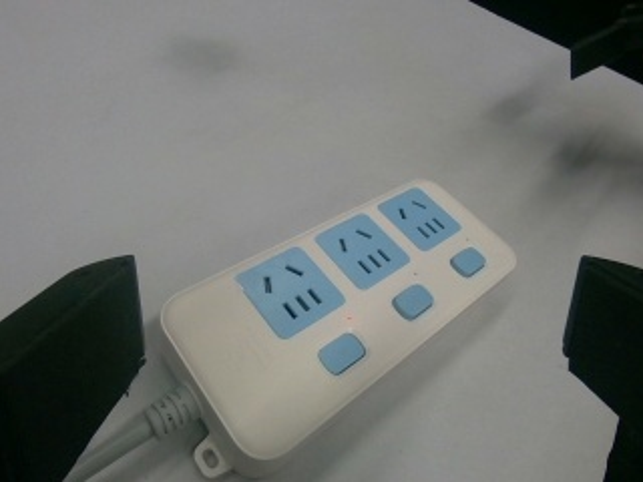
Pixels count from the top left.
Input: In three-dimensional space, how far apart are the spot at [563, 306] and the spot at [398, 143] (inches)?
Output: 5.9
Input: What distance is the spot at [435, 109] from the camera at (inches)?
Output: 14.1
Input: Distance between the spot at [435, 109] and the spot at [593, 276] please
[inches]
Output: 12.2
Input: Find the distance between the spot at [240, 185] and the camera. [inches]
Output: 9.9
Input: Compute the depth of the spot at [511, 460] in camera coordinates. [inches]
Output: 7.3
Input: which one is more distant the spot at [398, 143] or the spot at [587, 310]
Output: spot at [398, 143]
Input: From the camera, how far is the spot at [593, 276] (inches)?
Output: 2.9
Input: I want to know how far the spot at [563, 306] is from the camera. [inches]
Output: 9.8
